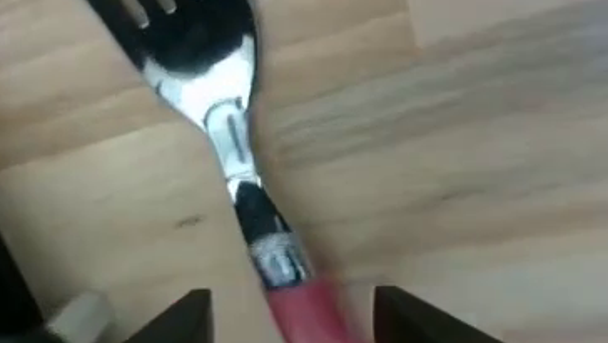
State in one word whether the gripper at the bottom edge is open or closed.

Open

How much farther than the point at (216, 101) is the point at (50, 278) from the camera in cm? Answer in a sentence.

The point at (50, 278) is more remote from the camera than the point at (216, 101) by 3.2 centimeters.

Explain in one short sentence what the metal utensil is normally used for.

It is normally used for picking up food and eating it.

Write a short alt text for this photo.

Red-handled fork on a wooden surface

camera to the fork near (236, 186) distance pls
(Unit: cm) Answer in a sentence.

The depth of the fork near (236, 186) is 11.2 centimeters.

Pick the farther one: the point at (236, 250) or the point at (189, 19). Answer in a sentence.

Between the point at (236, 250) and the point at (189, 19), the one lying at greater depth is the point at (236, 250).

